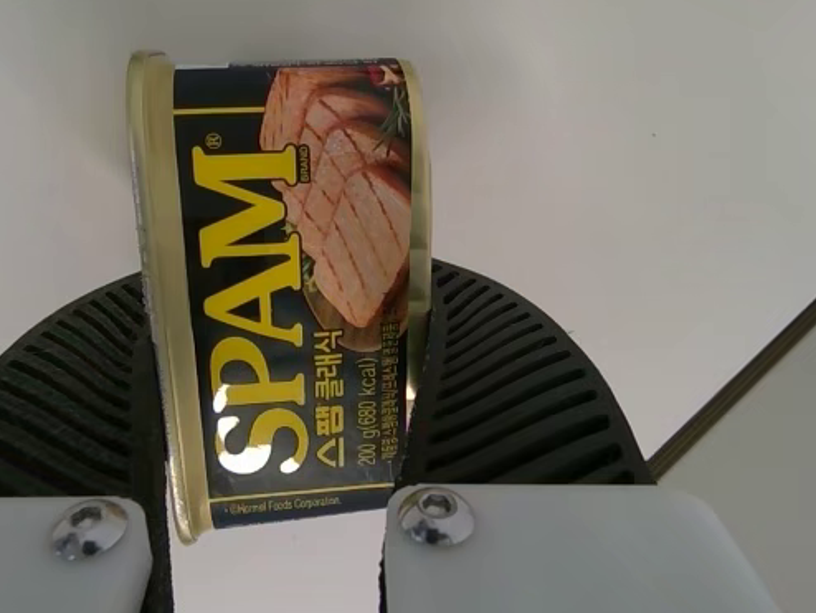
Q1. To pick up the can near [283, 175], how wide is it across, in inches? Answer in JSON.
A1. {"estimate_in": 1.8}

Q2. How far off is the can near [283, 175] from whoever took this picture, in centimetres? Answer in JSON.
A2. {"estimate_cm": 9.9}

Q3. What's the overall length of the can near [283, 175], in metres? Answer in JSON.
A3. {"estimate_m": 0.076}

